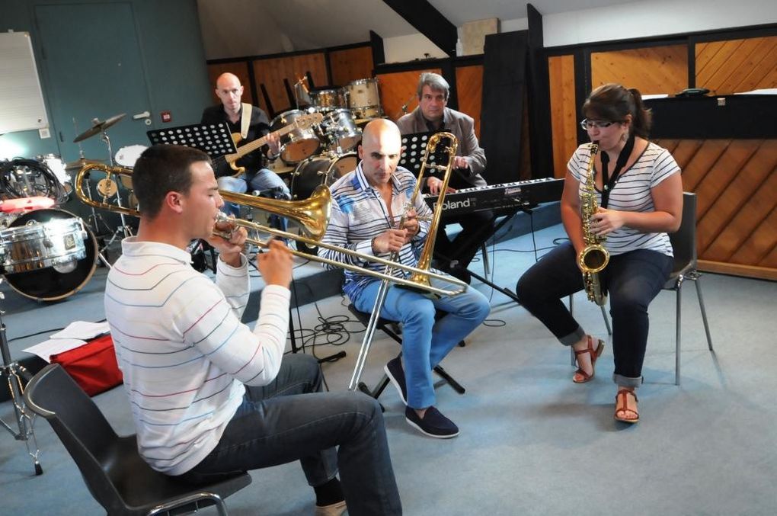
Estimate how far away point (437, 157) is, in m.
3.891
